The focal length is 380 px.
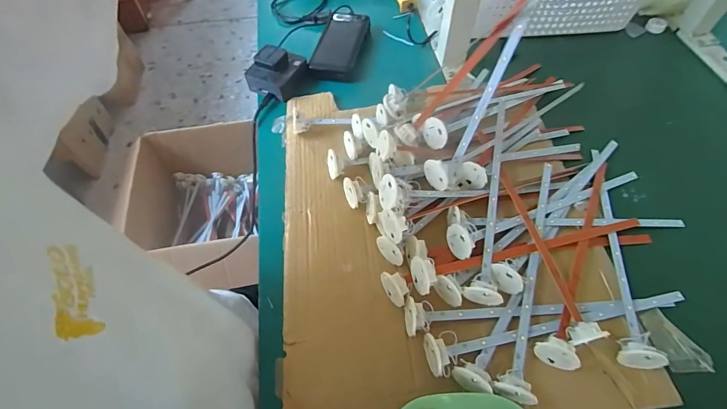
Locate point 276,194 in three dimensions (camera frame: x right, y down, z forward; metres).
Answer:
(-0.117, -0.014, 0.503)

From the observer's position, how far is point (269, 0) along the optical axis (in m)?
0.739

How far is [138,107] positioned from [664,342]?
194.0cm

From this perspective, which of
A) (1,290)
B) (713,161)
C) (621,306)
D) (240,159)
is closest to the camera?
(1,290)

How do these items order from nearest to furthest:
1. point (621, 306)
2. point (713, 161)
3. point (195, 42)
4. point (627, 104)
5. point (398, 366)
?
1. point (398, 366)
2. point (621, 306)
3. point (713, 161)
4. point (627, 104)
5. point (195, 42)

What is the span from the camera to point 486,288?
14.88 inches

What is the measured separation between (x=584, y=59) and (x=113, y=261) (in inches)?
29.49

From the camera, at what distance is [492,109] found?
1.752 feet

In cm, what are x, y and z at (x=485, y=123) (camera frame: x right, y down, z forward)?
(17.4, -11.5, 53.6)

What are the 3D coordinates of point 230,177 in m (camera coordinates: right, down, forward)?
(-0.480, -0.098, 1.357)

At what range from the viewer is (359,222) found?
0.460m

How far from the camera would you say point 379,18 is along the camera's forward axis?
71.3 cm

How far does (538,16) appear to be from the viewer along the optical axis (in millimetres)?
650

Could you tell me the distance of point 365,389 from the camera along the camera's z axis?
14.09 inches

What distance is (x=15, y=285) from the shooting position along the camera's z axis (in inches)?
6.76

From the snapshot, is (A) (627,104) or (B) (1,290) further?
(A) (627,104)

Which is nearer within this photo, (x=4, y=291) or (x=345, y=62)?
(x=4, y=291)

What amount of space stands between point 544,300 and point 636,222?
0.565 ft

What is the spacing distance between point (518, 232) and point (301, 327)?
0.269 metres

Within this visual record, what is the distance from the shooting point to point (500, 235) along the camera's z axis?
43.4cm

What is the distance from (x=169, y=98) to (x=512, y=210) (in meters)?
1.727

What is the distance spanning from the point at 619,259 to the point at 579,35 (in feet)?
1.533
